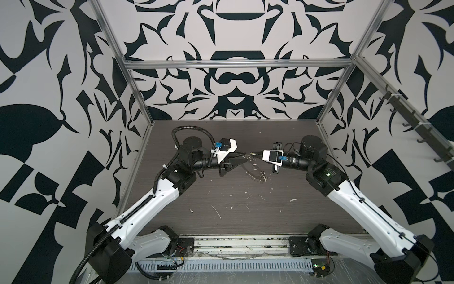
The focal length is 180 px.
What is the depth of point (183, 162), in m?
0.553
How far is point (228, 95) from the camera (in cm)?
112.1
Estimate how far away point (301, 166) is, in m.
0.559
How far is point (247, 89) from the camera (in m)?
1.095
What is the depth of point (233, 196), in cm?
90.4
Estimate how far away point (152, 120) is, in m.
1.264
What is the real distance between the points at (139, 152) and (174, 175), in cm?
71.5
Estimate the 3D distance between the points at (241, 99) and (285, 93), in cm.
27.7
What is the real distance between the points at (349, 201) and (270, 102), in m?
0.812
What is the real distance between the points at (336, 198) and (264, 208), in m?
0.436
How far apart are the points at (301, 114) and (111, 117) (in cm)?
114.2
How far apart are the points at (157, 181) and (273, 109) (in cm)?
92.7
